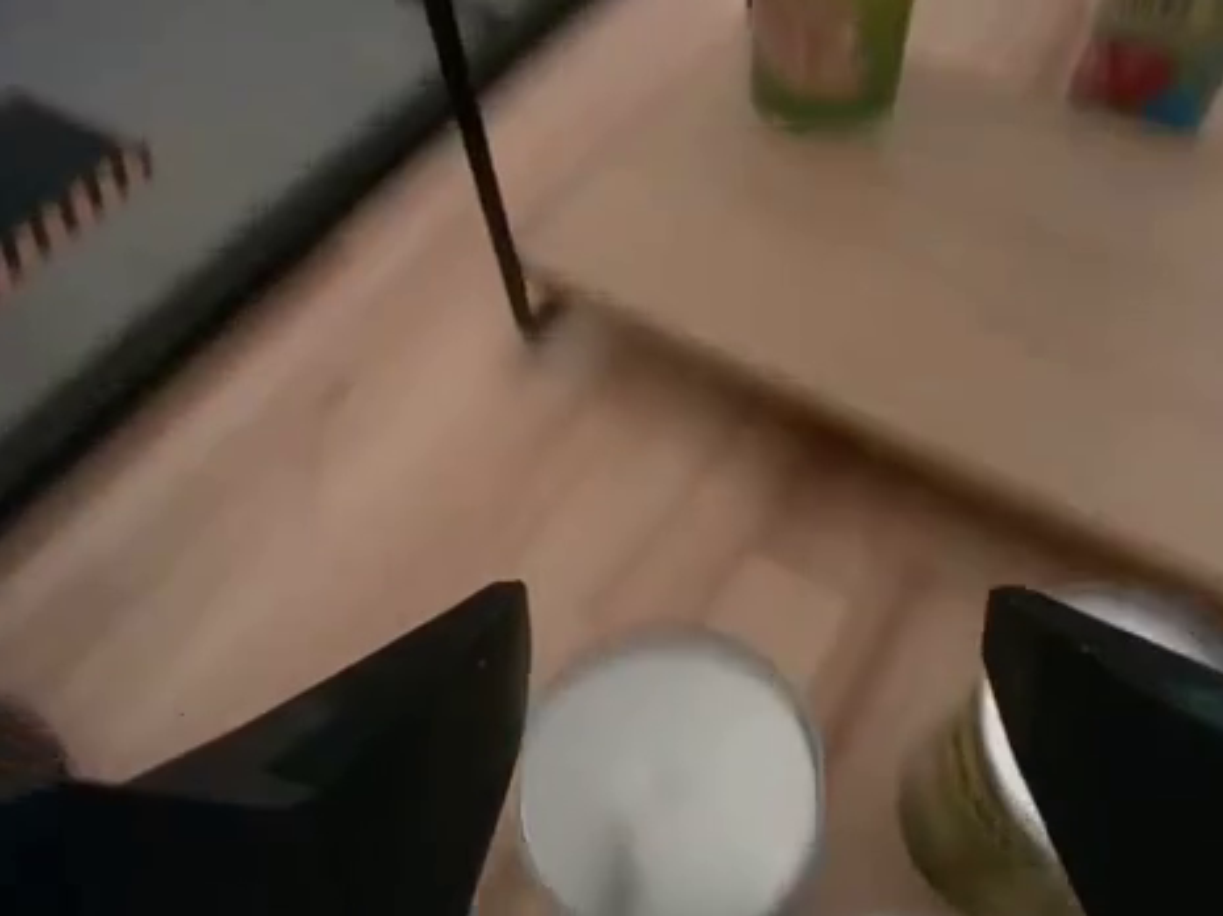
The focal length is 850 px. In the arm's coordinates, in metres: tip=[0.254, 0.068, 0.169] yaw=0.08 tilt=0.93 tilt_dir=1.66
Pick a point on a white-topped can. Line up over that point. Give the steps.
White-topped can: pixel (656, 806)
Where the gripper would land: (747, 790)
Gap right in the picture ≈ -0.018 m
Gap up in the picture ≈ -0.004 m
Picture right, in the arm's axes = (cos(yaw), sin(yaw)) = (cos(0.08), sin(0.08)) = (0.997, 0.080)
Picture up, in the arm's axes = (-sin(yaw), cos(yaw)) = (-0.080, 0.997)
Move = gap right · picture right + gap up · picture up = -0.018 · (0.997, 0.080) + (-0.004) · (-0.080, 0.997) = (-0.018, -0.005) m
Target = tip + move = (0.254, 0.068) + (-0.018, -0.005) = (0.236, 0.063) m
Length of the move = √((-0.018)² + (-0.005)²) = 0.019 m
Lined up to begin with (within 0.02 m)? 0.019 < 0.02, so yes
